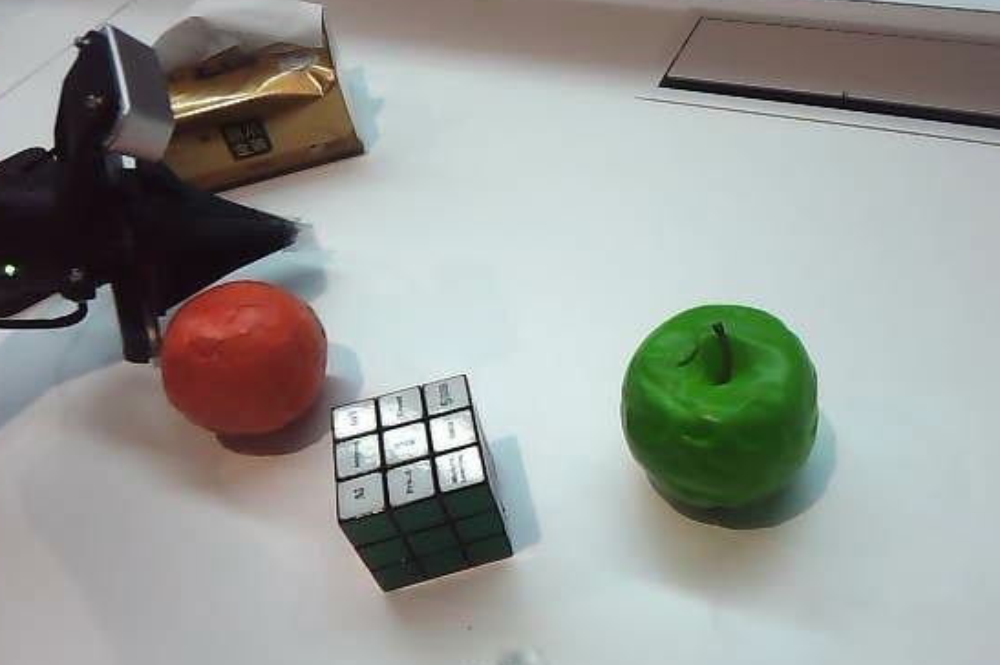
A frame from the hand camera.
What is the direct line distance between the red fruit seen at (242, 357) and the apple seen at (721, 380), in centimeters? 20.5cm
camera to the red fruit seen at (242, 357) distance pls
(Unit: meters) 0.362m
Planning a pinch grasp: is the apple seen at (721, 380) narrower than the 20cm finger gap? yes
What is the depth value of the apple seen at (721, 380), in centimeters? 31.7cm
